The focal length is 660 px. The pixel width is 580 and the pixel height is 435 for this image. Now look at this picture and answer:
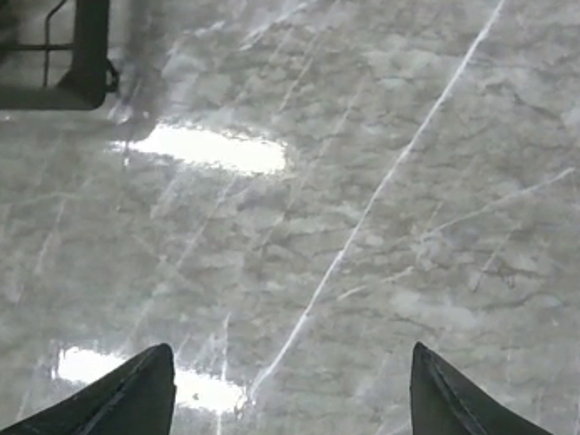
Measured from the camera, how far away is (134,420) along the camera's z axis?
116 millimetres

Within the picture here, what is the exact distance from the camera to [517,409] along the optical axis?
14.33 inches

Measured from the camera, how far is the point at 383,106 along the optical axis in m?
0.382

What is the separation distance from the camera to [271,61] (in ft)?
1.279

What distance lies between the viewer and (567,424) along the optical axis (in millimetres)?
361

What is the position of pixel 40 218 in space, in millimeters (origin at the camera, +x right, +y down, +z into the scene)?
(-148, 1, 398)

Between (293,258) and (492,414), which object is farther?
(293,258)

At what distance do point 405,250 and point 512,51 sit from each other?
0.127m

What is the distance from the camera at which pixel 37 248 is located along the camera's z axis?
0.397m

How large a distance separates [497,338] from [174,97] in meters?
0.233

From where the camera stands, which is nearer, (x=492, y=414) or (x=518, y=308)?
(x=492, y=414)

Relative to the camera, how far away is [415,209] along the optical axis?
1.236 ft

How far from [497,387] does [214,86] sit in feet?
0.782

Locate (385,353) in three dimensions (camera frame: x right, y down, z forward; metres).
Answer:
(0.055, 0.079, 0.373)

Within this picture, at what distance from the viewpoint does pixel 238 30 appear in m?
0.393

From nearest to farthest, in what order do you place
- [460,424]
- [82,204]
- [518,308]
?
[460,424] < [518,308] < [82,204]

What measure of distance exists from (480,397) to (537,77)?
1.009 feet

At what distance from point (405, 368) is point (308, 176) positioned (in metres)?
0.124

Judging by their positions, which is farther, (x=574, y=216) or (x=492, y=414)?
(x=574, y=216)

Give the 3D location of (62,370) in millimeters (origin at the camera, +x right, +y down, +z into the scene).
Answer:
(-137, 92, 392)

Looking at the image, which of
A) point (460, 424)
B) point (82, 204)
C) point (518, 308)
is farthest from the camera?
point (82, 204)

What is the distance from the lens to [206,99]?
392 mm

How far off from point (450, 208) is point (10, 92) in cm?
24.2
